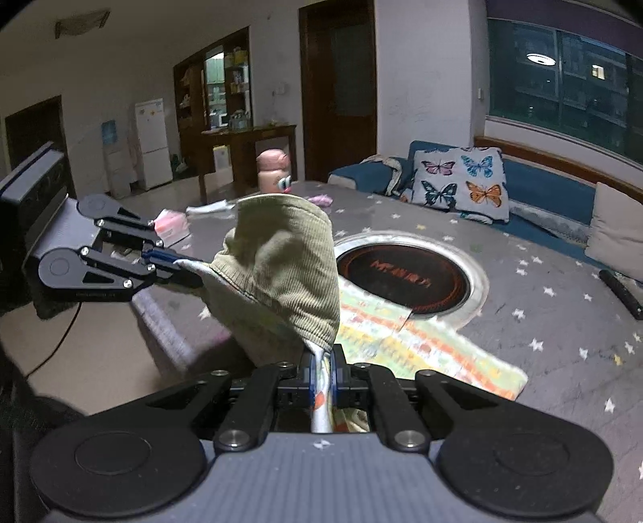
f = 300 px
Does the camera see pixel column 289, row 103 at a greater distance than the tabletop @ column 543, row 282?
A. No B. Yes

B

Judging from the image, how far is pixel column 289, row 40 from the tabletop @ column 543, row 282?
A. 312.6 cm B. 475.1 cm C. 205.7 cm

A

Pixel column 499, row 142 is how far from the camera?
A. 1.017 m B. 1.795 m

B

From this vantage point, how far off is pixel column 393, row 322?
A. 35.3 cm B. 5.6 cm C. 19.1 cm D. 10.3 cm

A

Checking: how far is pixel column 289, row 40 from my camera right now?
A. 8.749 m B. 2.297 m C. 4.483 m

B

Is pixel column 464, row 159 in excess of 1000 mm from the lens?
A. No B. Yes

B

